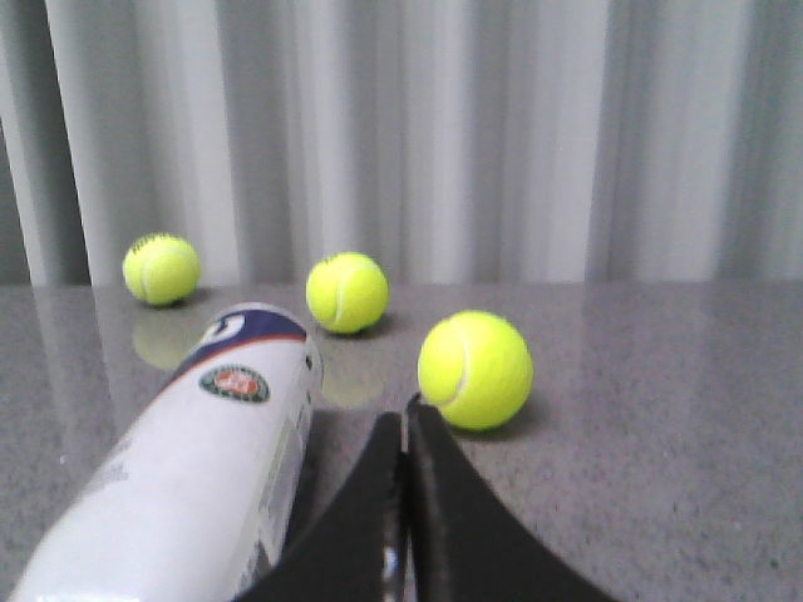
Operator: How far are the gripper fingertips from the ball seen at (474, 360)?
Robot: approximately 0.216 m
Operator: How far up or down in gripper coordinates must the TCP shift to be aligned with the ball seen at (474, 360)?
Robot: down: 0.082 m
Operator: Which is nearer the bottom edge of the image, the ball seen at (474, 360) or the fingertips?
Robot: the fingertips
